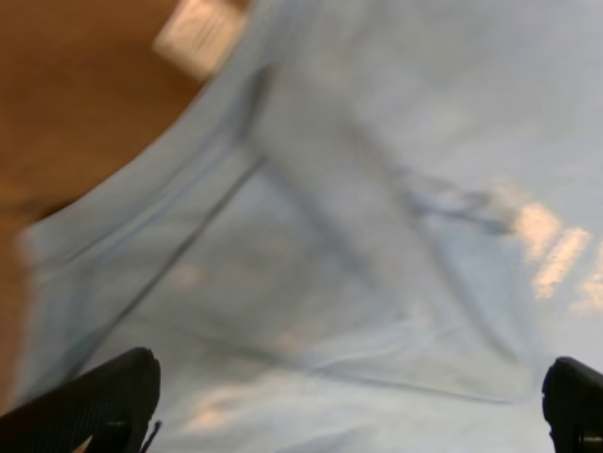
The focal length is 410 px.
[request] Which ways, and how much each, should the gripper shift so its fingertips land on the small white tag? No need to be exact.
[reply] 3 inches to the left, 3 inches up, 4 inches forward
